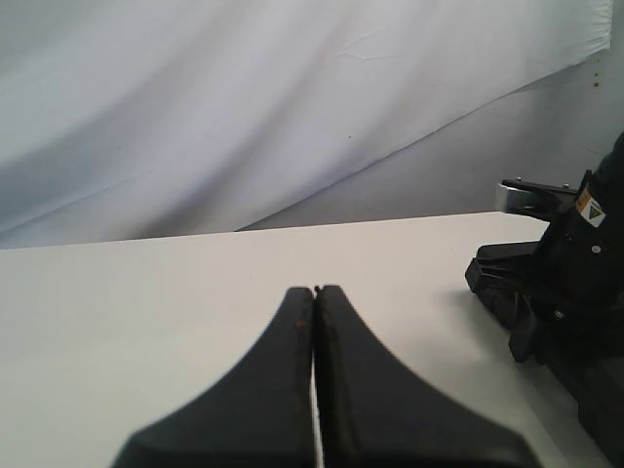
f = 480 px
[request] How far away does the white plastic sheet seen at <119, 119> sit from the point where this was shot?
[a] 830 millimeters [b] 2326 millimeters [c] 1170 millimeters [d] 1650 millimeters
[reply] a
